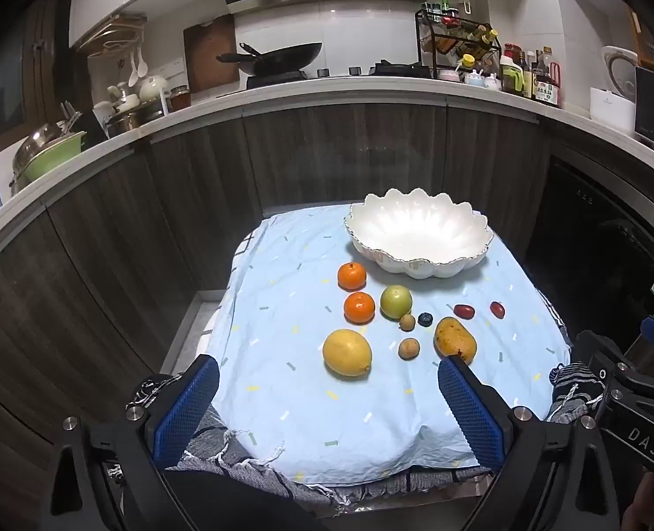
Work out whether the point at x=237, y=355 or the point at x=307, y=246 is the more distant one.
the point at x=307, y=246
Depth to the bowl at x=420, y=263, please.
38.6 cm
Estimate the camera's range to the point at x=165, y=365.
80.1 cm
